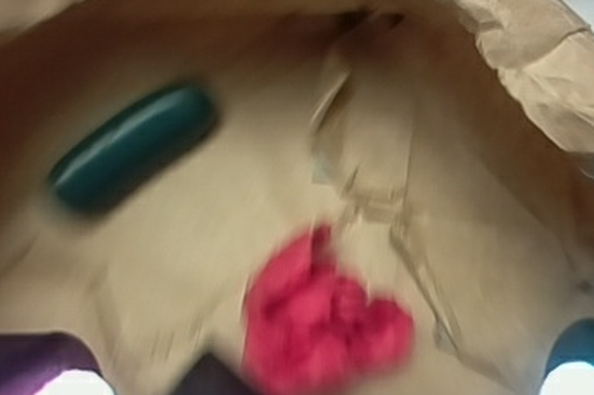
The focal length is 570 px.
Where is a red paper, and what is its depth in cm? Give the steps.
Pixel: (316, 330)
Edges: (256, 384), (361, 287)
Apparent size = √((361 − 256)² + (384 − 287)²) = 143 px
True size ≈ 4.6 cm
Distance from the camera = focal length × true size ÷ apparent size = 570 × 4.6 ÷ 143 = 18.3 cm
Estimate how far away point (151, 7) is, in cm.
19.9
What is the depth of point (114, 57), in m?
0.22
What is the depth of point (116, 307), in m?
0.21
